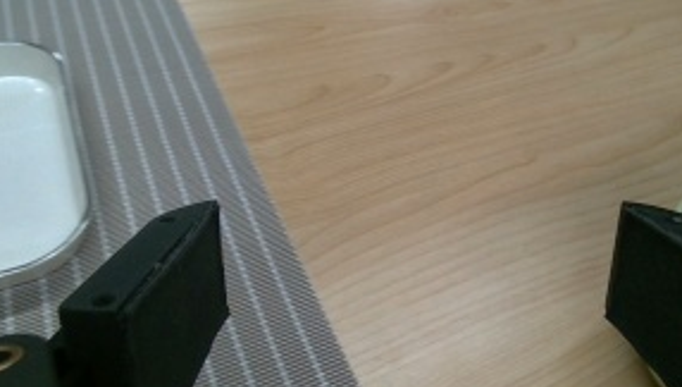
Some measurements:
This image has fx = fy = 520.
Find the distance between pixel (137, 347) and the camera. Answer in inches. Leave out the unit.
2.5

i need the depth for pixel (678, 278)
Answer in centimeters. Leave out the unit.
7.2

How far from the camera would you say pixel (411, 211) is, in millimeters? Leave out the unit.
260

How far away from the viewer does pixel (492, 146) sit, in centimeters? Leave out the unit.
29.9

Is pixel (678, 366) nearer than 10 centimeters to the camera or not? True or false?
true

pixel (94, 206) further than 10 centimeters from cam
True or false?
true

